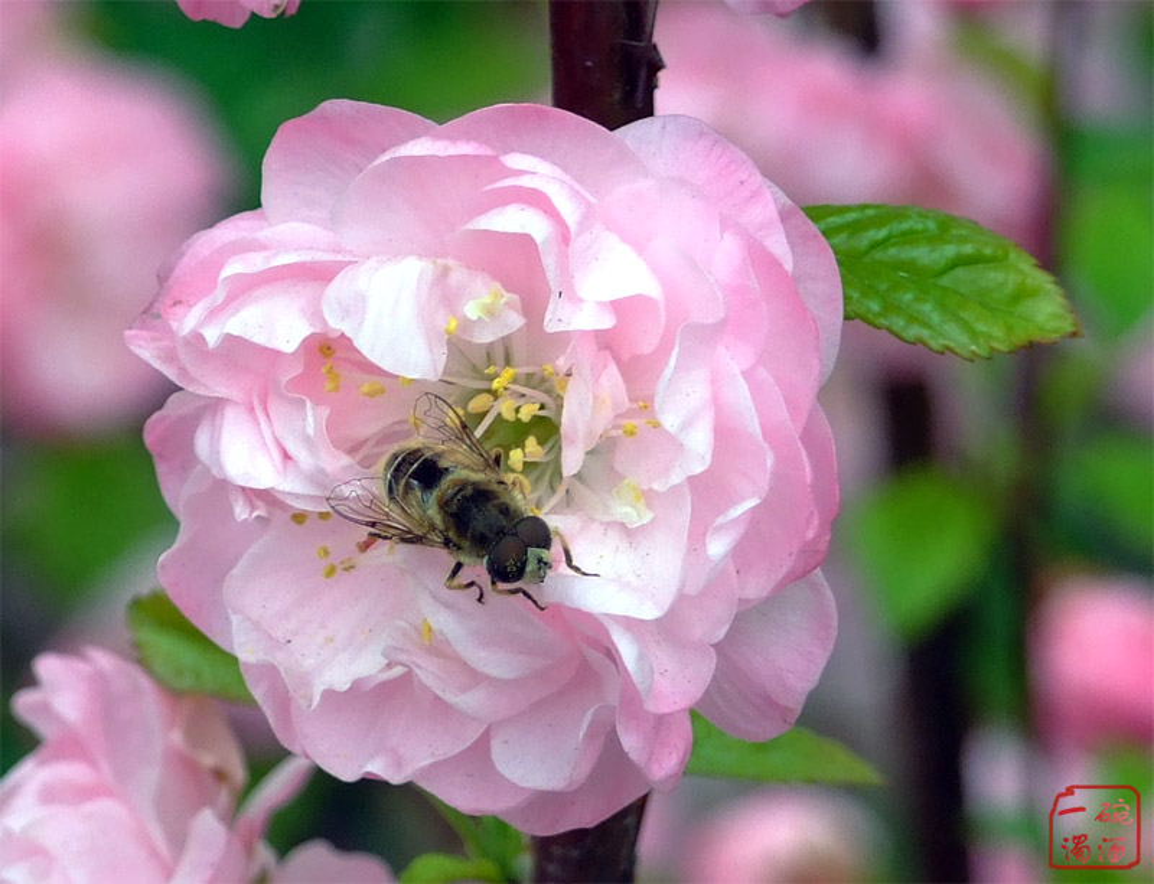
Question: From the camera, how far is the green leaf seen at column 941, row 280? Answer in a sentence.
Answer: The distance between the camera and the green leaf seen at column 941, row 280 comes out to 13.9 cm.

Question: Along the viewing direction, how far away is the pink flower petal seen at column 772, row 661? Answer in a sentence.
Answer: The distance between the lens and the pink flower petal seen at column 772, row 661 is 12.9 cm.

Question: Answer this for the image: the spot at pixel column 577, row 85 closer to the camera than the spot at pixel column 127, row 718? Reply YES or NO.
Answer: YES

Question: What distance is the spot at pixel column 730, row 488 from the camera at? Answer in a sentence.
Answer: The picture puts the spot at pixel column 730, row 488 at a depth of 13.0 cm.

